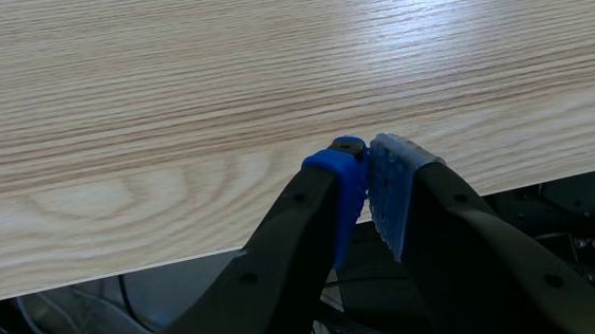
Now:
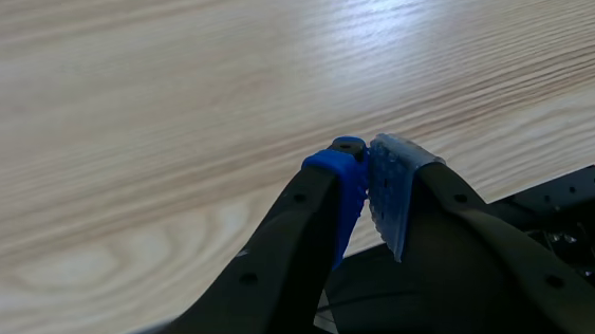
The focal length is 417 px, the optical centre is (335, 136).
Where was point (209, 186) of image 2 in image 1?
[233, 132]
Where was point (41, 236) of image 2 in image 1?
[60, 162]
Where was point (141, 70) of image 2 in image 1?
[176, 6]
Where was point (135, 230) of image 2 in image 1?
[153, 168]
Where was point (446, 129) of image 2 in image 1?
[488, 103]
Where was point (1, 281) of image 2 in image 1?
[17, 201]
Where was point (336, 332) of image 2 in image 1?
[342, 309]
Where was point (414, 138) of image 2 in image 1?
[453, 109]
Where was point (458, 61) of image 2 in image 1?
[509, 33]
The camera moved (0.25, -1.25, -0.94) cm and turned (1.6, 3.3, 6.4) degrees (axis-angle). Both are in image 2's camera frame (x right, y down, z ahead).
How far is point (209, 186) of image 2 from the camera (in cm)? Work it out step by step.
Match in image 1: (233, 132)
Lens distortion: small
With the camera's turn undone = (233, 132) rotated by (-1.6, -3.3, -6.4) degrees = (208, 157)
Shift in y = 157 - 186 = -29 px
Pixels from centre = 157 - 136 = 21 px
Depth = (focal length * move down - pixels from centre * move ahead) / shift = (417 * (-1.25) - 21 * (-0.94)) / (-29) = (-521.25 - (-19.74)) / (-29) = -501.51 / (-29) = 17.3 cm
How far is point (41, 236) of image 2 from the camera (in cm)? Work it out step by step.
Match in image 1: (60, 162)
Lens distortion: small
With the camera's turn undone = (60, 162) rotated by (-1.6, -3.3, -6.4) degrees = (29, 208)
Shift in y = 208 - 236 = -28 px
Pixels from centre = 208 - 136 = 72 px
Depth = (focal length * move down - pixels from centre * move ahead) / shift = (417 * (-1.25) - 72 * (-0.94)) / (-28) = (-521.25 - (-67.68)) / (-28) = -453.57 / (-28) = 16.2 cm
